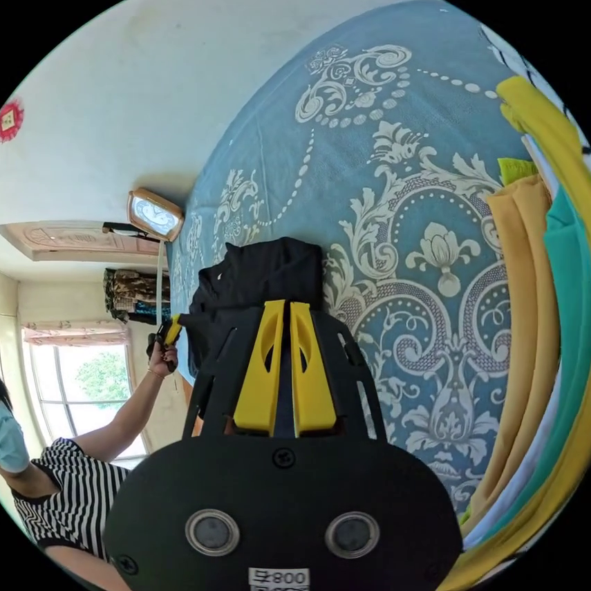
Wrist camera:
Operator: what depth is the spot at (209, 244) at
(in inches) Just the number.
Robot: 23.2
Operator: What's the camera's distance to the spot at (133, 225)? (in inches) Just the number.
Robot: 43.6
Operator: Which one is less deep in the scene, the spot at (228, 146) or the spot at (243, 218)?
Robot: spot at (243, 218)
